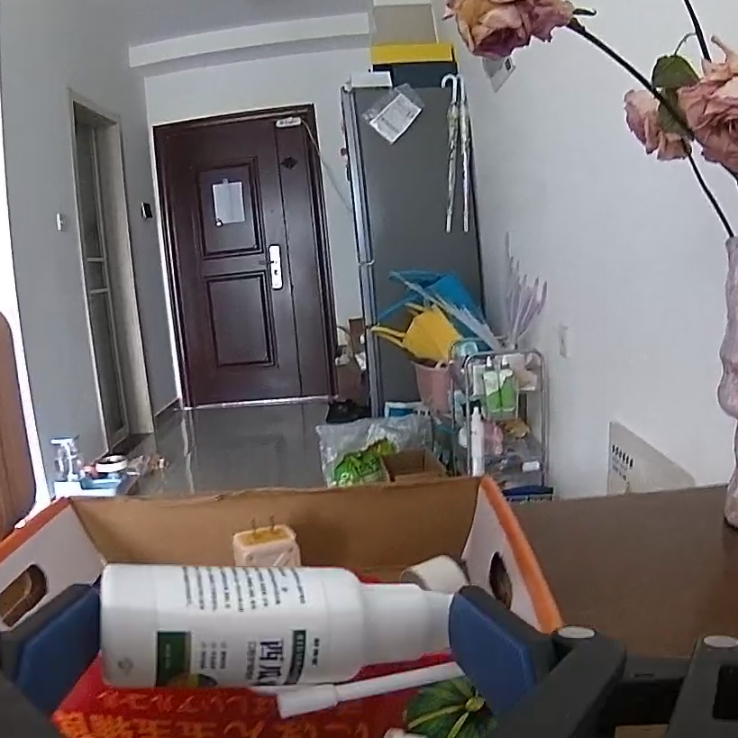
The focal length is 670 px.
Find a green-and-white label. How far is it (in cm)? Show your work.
Pixel: (267, 626)
Endpoints: (158, 625), (308, 628)
Size in pixels = sqrt((308 - 158)^2 + (628 - 625)^2) = 150 px
Physical size ≈ 3.1 cm
Distance from the camera = focal length * physical size / size in pixels = 670 * 3.1 / 150 = 13.8 cm
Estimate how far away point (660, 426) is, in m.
1.18
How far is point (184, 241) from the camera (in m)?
4.81
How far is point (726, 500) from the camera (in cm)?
50.4
